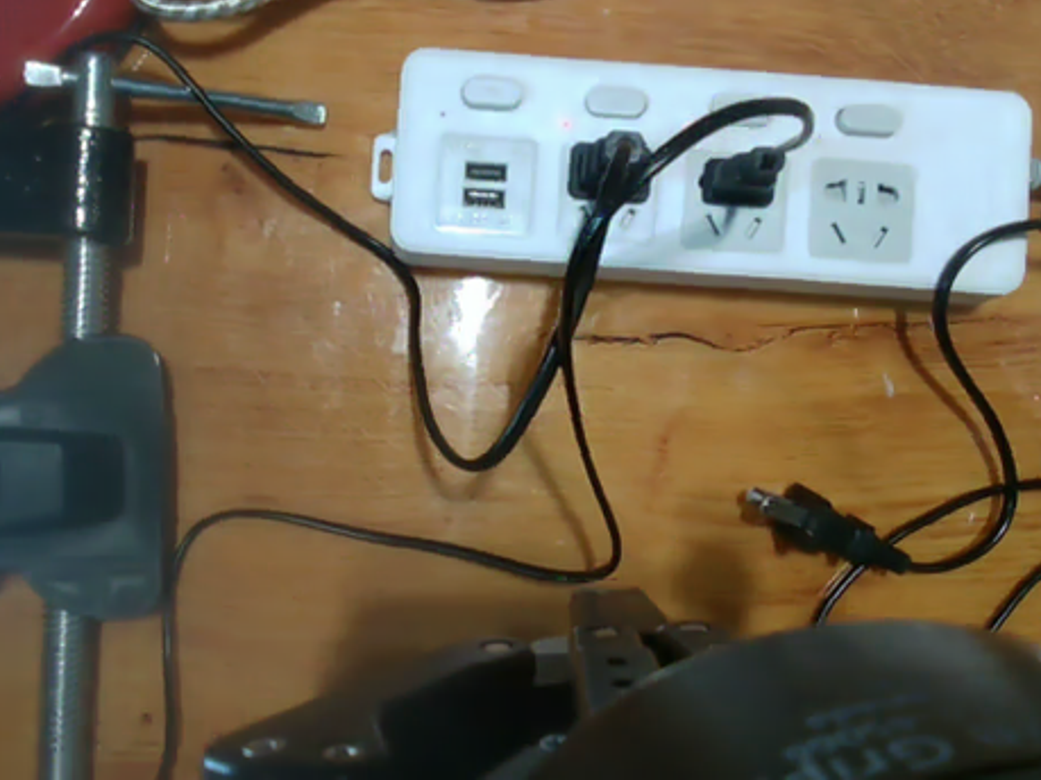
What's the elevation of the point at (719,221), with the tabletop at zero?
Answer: Approx. 30 millimeters.
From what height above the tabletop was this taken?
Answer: Approx. 371 millimeters.
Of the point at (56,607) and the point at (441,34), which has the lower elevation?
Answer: The point at (441,34).
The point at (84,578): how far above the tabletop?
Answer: Approx. 31 millimeters.
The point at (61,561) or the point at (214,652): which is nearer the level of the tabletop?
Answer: The point at (214,652).
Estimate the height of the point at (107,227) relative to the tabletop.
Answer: Approx. 26 millimeters.
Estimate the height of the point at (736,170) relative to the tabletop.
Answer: Approx. 46 millimeters.
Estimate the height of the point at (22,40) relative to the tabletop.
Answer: Approx. 26 millimeters.
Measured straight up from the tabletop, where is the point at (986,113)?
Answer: Approx. 31 millimeters.
